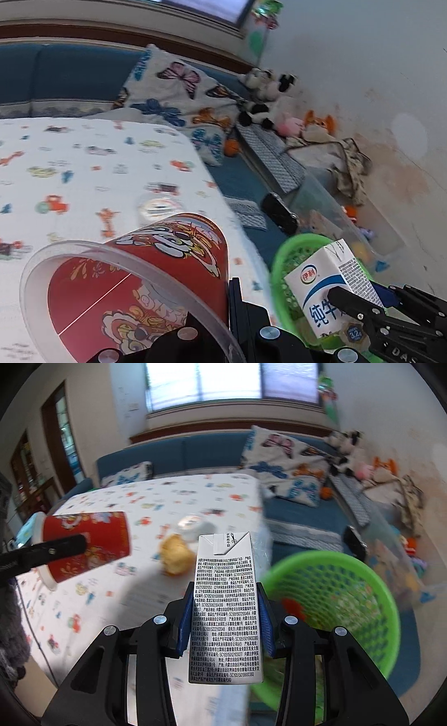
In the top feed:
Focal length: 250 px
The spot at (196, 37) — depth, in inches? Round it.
approx. 68 in
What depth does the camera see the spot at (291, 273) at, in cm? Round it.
approx. 24 cm
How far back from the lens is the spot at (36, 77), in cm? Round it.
approx. 85 cm
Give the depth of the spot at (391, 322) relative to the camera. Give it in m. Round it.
approx. 0.13 m
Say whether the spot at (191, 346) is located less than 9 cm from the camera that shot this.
yes
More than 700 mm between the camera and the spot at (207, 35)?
yes
